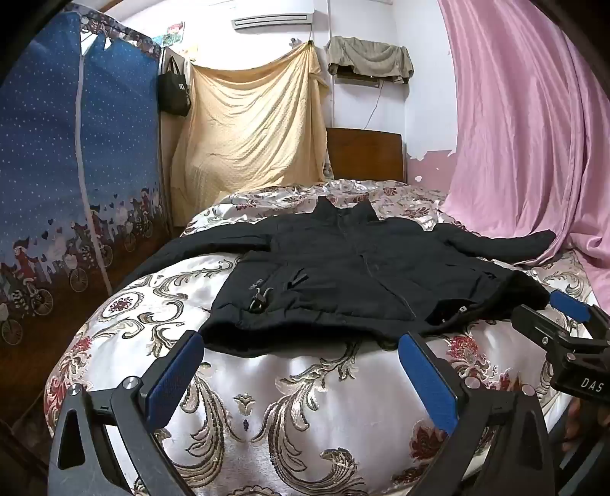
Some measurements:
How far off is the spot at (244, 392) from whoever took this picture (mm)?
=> Its depth is about 149 mm.
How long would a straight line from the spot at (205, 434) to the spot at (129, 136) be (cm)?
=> They're about 128.7 cm apart.
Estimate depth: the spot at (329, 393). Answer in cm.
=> Roughly 15.8 cm.
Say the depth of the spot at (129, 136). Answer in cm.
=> The camera is 79.4 cm from the spot at (129, 136).
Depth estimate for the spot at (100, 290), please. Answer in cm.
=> It's about 68.9 cm away.
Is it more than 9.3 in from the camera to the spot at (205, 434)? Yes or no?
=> no
